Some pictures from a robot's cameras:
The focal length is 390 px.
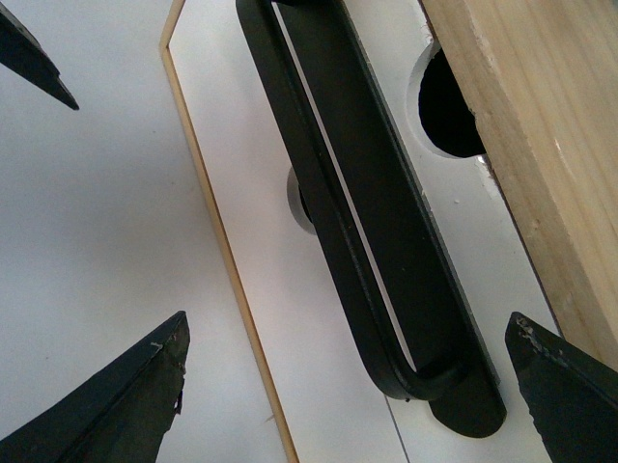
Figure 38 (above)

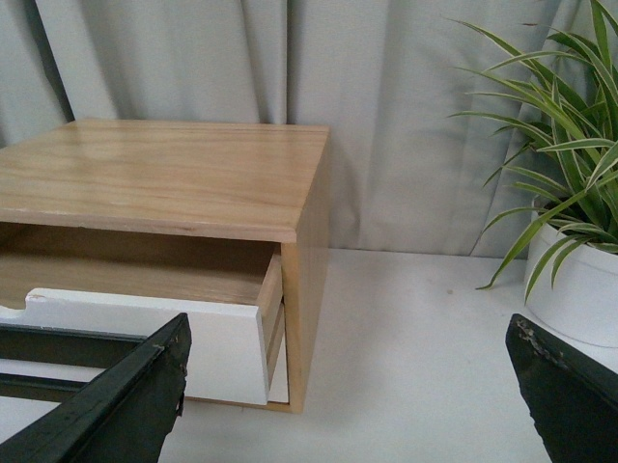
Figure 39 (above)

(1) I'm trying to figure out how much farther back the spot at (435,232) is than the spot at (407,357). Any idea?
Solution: About 5.8 in
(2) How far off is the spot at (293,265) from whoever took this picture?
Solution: About 10.9 in
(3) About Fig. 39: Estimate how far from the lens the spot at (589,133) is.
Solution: About 16.1 in
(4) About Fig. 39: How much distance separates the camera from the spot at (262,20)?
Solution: About 17.0 in
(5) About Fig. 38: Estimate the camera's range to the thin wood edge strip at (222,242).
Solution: About 10.6 in
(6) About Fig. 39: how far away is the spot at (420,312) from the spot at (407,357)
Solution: About 3.2 in
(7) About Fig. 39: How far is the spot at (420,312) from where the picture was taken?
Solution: About 19.6 in
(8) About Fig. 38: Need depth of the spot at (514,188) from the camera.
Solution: About 4.3 in
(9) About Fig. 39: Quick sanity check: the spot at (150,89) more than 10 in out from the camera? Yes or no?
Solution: Yes
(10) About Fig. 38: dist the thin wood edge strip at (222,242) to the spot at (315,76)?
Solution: About 6.2 in
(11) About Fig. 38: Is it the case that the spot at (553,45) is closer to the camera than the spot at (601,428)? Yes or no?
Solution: No
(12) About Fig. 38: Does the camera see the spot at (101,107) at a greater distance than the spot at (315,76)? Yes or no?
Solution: Yes
